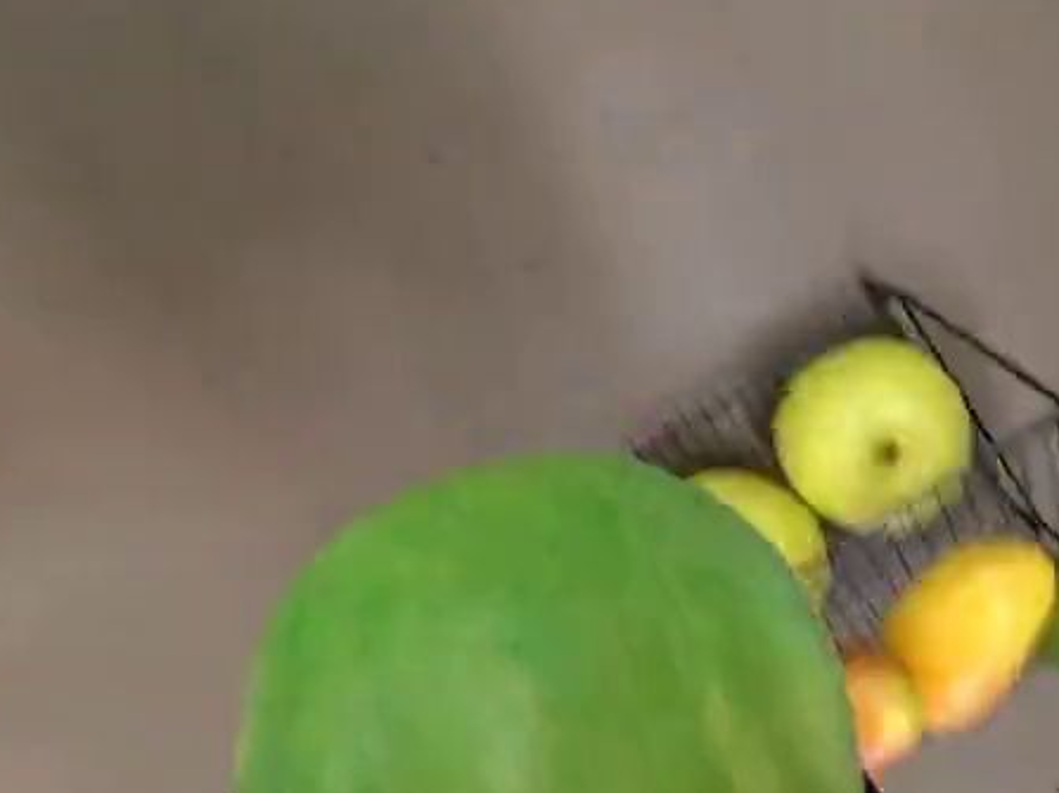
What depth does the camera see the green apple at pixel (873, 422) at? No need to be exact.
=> 498 mm from the camera.
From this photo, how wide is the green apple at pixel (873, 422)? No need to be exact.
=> Something like 106 mm.
